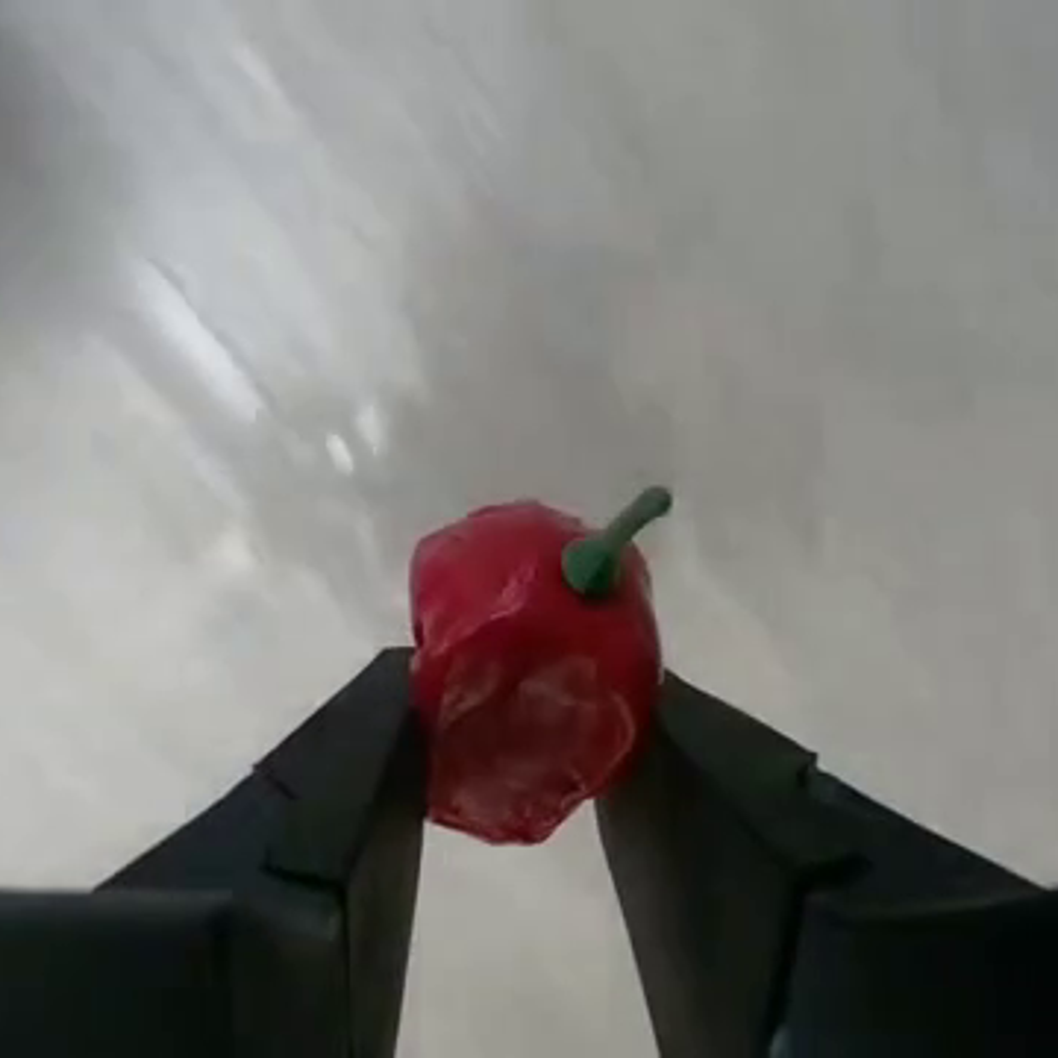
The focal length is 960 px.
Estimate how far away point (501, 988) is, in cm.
18.6
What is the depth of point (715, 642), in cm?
16.8
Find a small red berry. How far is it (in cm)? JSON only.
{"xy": [530, 668], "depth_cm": 8.7}
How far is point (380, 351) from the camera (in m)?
0.161
